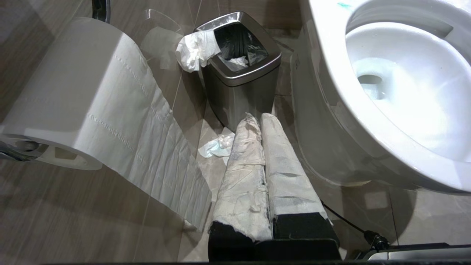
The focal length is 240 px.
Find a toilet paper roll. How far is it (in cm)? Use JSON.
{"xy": [73, 95], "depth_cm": 15.9}
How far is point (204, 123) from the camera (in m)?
0.878
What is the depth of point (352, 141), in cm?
41.6
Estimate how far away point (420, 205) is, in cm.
72.6
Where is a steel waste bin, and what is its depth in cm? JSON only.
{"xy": [240, 73], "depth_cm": 58.2}
